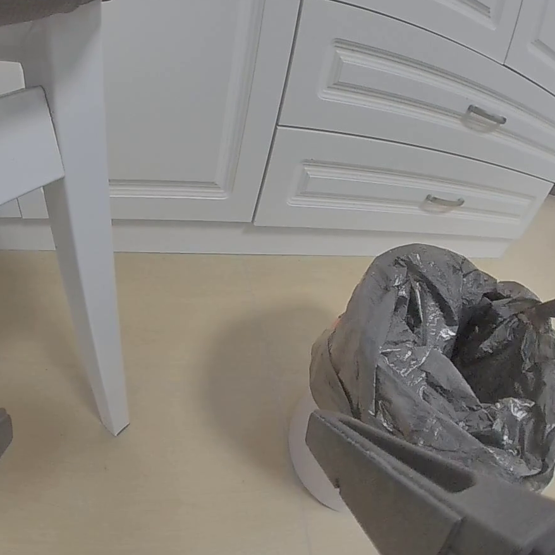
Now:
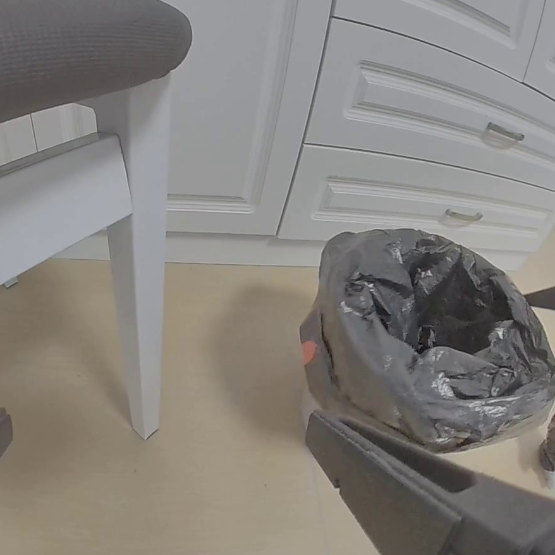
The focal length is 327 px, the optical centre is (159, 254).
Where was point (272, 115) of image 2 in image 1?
[244, 96]
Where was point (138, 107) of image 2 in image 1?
[62, 52]
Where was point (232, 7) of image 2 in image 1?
out of view
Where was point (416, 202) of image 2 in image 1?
[396, 187]
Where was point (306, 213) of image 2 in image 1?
[282, 198]
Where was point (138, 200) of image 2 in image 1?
[68, 160]
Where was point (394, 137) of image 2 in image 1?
[372, 119]
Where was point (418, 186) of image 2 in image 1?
[397, 171]
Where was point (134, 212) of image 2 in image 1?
[66, 174]
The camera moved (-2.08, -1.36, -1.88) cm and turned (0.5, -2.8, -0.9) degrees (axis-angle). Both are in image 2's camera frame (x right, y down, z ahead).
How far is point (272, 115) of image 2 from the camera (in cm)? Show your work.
In image 1: (244, 96)
Lens distortion: too large to triangulate
Estimated depth ≈ 42.4 cm
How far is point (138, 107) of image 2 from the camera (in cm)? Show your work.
In image 1: (62, 52)
Lens distortion: too large to triangulate
Estimated depth ≈ 12.8 cm
